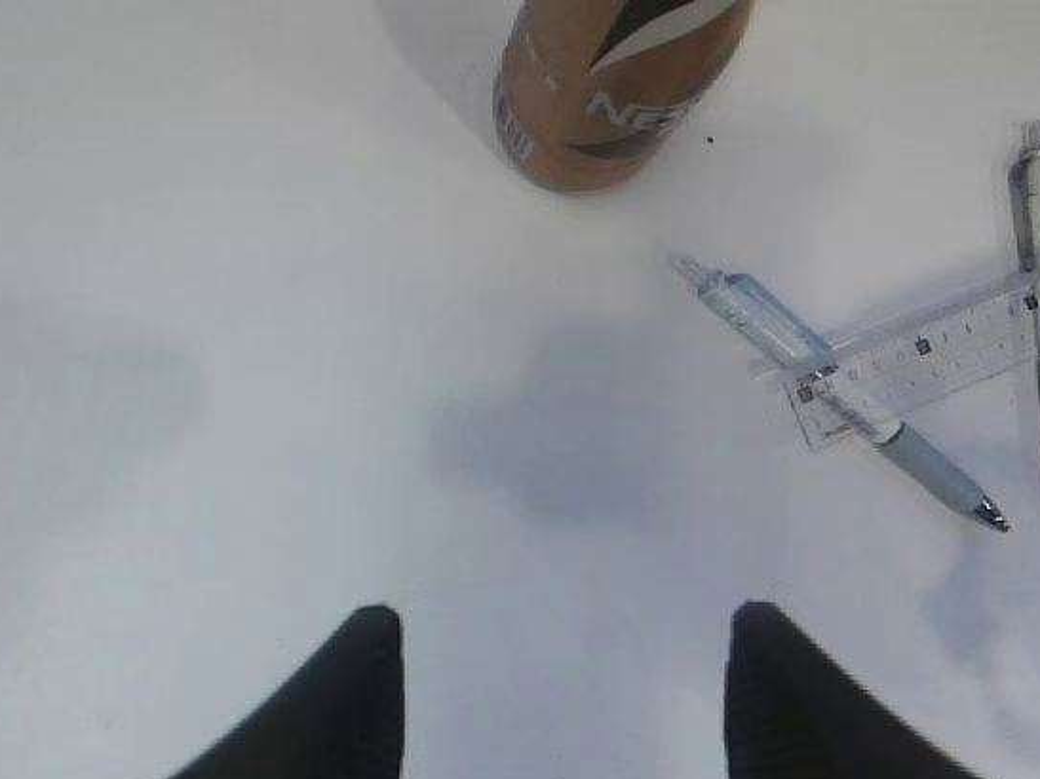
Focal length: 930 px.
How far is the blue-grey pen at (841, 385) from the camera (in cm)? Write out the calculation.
Actual span ≈ 14.9 cm
Opposite edges: (687, 256), (1009, 526)
Span in pixels = √((1009 − 687)² + (526 − 256)²) = 420 px
Depth = focal length × actual span ÷ span in pixels = 930 × 14.9 ÷ 420 = 33.0 cm
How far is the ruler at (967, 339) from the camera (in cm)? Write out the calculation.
Actual span ≈ 3.0 cm
Opposite edges: (952, 302), (984, 379)
Span in pixels = √((984 − 952)² + (379 − 302)²) = 83 px
Depth = focal length × actual span ÷ span in pixels = 930 × 3.0 ÷ 83 = 33.6 cm
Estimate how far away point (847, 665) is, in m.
0.317
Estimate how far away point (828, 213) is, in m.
0.342
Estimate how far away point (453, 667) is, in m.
0.284
